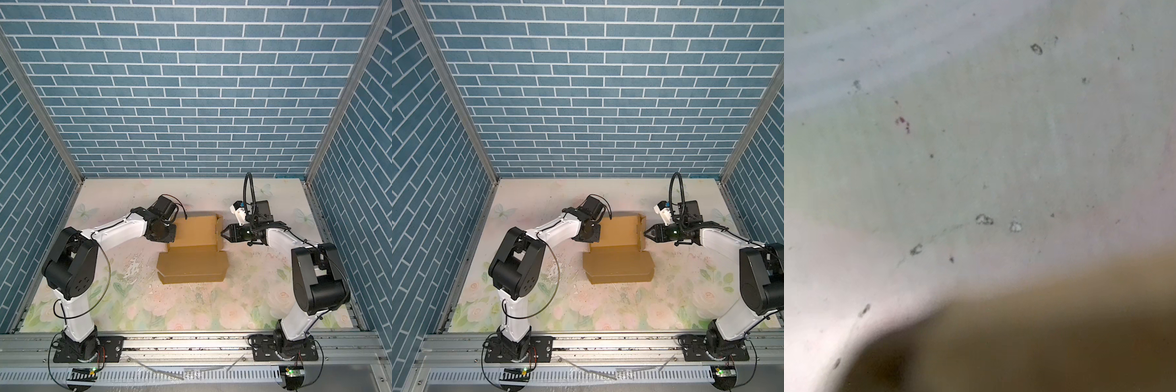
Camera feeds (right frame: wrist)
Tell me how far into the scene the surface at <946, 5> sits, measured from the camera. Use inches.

5.2 in

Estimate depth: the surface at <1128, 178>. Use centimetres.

12.6 cm

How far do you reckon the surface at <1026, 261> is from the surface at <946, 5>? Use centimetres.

7.2 cm

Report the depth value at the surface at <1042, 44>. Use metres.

0.127 m

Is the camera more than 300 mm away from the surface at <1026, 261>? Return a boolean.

False

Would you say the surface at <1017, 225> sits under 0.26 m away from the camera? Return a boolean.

True

